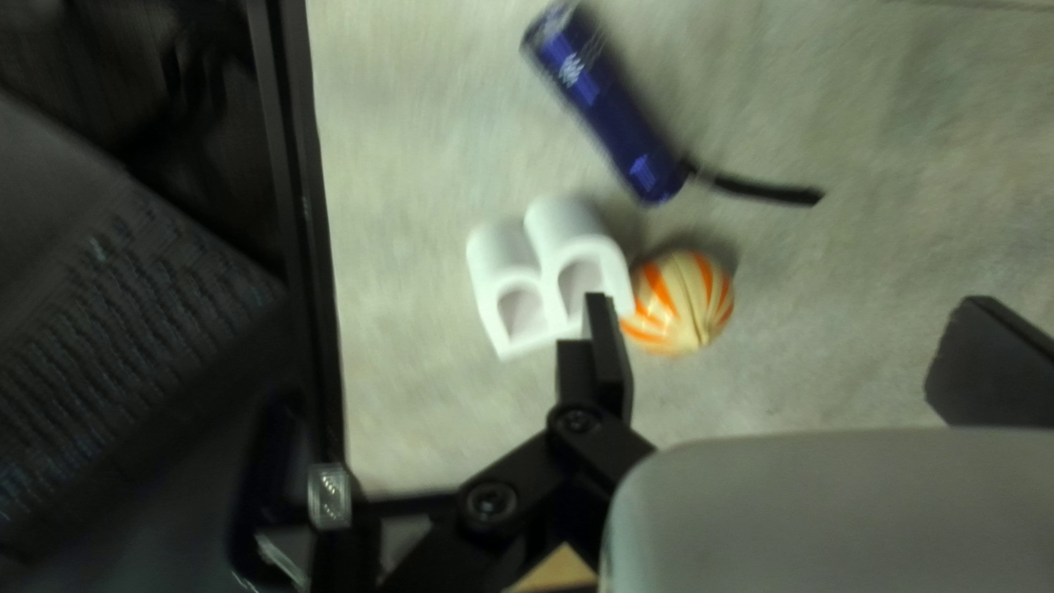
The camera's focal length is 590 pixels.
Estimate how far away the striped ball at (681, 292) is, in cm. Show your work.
Actual span ≈ 5.0 cm
Opposite edges: (668, 356), (690, 249)
Span in the image = √((690 − 668)² + (356 − 249)²) = 109 px
Depth = focal length × actual span ÷ span in the image = 590 × 5.0 ÷ 109 = 27.1 cm
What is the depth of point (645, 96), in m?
0.24
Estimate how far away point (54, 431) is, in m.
0.48
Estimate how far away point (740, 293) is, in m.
0.32
